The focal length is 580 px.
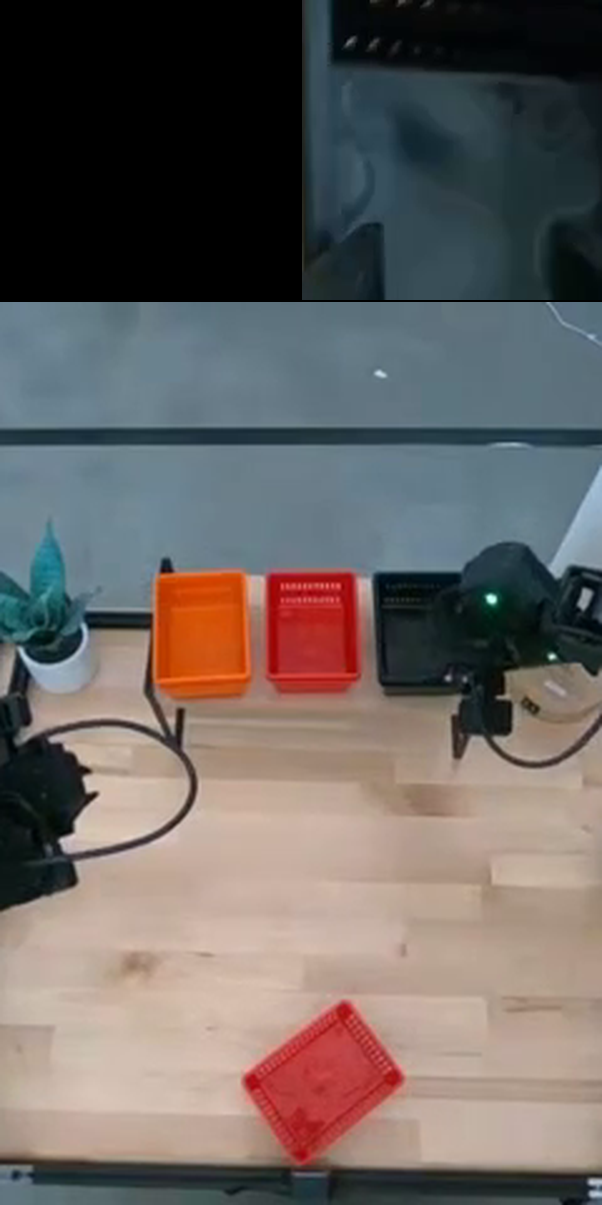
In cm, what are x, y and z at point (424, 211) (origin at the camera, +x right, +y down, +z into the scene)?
(-1.5, 3.2, 29.7)

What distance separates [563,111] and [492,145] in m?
0.05

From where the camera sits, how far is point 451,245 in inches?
11.84

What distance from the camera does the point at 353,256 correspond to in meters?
0.09

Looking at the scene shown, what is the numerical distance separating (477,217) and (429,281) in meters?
0.04

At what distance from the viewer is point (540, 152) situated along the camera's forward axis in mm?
332

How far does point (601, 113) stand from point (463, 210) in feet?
0.35

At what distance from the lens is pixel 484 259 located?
0.31 metres

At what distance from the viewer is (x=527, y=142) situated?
329mm

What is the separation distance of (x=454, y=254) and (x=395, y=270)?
3.3 cm

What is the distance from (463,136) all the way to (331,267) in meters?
0.23

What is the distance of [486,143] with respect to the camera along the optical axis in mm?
318

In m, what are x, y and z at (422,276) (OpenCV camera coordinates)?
(-0.015, 0.064, 0.292)

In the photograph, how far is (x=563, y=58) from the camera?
1.022 ft

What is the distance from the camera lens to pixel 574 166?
0.34 meters

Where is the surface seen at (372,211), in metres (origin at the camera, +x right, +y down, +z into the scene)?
(-0.040, 0.031, 0.285)

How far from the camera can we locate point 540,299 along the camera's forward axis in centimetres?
31.8

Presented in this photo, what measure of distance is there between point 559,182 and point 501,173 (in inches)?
1.50
